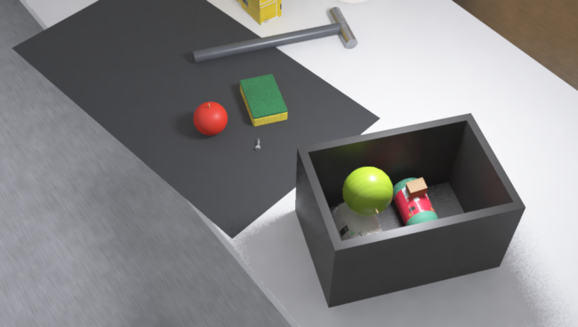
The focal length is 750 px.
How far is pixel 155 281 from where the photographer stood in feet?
6.394

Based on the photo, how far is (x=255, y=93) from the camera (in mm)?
1459

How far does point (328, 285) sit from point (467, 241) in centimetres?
22.4

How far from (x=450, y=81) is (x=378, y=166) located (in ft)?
1.195

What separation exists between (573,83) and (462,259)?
1462 mm

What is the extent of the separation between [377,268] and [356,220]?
0.338 feet

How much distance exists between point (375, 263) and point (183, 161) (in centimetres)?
44.4

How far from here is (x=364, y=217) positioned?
121.8cm

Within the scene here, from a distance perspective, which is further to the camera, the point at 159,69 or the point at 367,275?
the point at 159,69

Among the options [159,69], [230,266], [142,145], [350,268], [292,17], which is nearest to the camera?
[350,268]

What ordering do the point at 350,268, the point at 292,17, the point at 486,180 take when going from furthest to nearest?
1. the point at 292,17
2. the point at 486,180
3. the point at 350,268

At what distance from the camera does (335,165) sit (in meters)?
1.227

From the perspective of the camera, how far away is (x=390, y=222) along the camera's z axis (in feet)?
4.270

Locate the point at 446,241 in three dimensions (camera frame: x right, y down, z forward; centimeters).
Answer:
(24.0, 11.8, 113.4)

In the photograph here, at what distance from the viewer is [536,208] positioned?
4.361ft

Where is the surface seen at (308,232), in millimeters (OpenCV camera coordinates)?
(32, 115, 1238)

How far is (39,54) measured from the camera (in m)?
1.560

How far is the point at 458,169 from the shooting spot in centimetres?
130.5

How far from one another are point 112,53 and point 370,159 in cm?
64.0

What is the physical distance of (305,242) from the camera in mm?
1276

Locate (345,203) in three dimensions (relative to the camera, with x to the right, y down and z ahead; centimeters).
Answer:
(9.1, 6.4, 119.7)

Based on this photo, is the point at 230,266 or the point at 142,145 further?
the point at 230,266

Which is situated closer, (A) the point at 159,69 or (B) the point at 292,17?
(A) the point at 159,69
